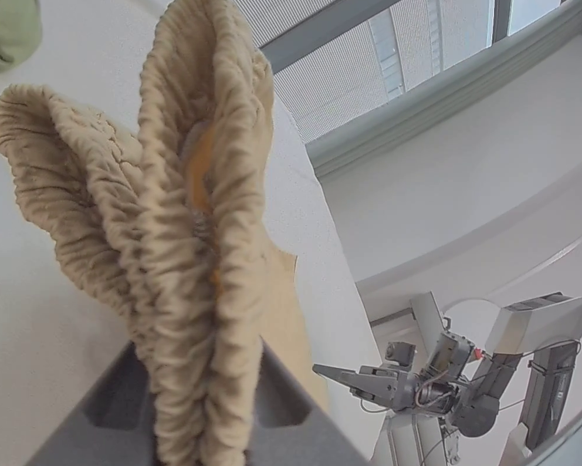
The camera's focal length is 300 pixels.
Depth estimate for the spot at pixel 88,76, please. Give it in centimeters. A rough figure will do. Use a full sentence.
The distance between the lens and the spot at pixel 88,76 is 20 cm.
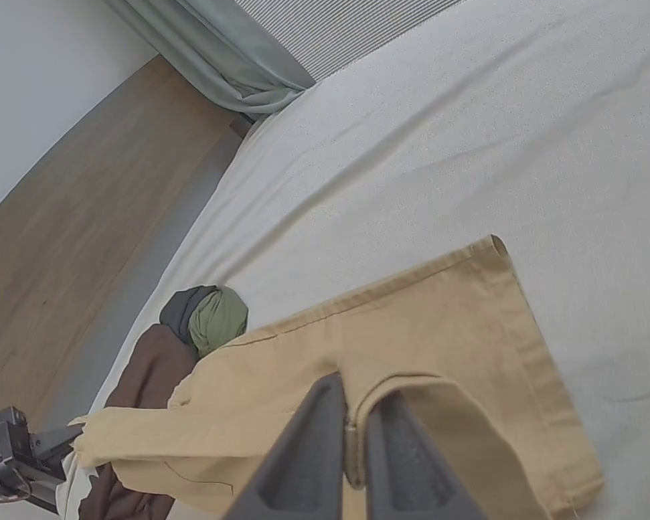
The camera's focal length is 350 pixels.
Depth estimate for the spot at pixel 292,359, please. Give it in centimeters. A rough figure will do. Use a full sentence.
The distance between the lens and the spot at pixel 292,359 is 41 cm.
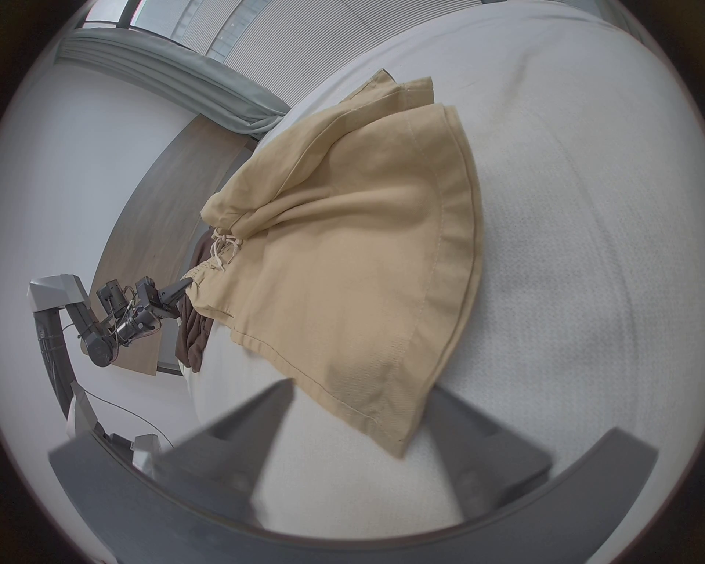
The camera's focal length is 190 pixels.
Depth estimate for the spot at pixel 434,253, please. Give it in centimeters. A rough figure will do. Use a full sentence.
The distance between the lens and the spot at pixel 434,253 is 9 cm.
